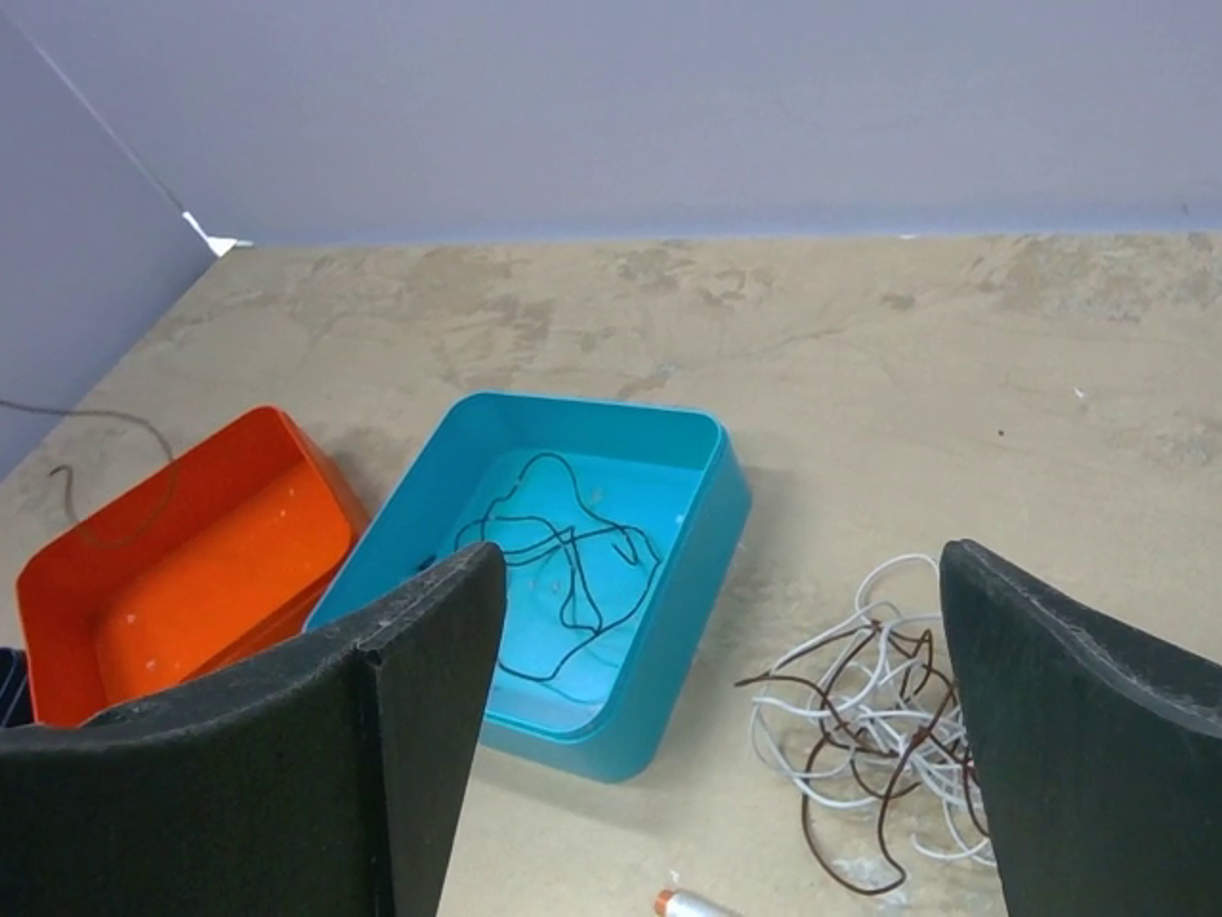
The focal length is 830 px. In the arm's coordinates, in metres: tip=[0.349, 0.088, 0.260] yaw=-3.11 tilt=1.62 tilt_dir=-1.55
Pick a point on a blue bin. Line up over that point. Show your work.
Blue bin: at (537, 467)
Where the gripper would land: (888, 910)
Gap right in the picture ~ -0.189 m
Gap up in the picture ~ 0.265 m
Picture right, in the arm's axes = (cos(yaw), sin(yaw)) = (cos(-3.11), sin(-3.11)) = (-1.000, -0.032)
Picture up, in the arm's axes = (-sin(yaw), cos(yaw)) = (0.032, -1.000)
Move = gap right * picture right + gap up * picture up = -0.189 * (-1.000, -0.032) + 0.265 * (0.032, -1.000) = (0.197, -0.259) m
New position = tip + move = (0.349, 0.088) + (0.197, -0.259) = (0.546, -0.171) m
Distance to move = sqrt(0.197**2 + (-0.259)**2) = 0.325 m
Lined up before moving (within 0.02 m)? 0.325 >= 0.02, so no
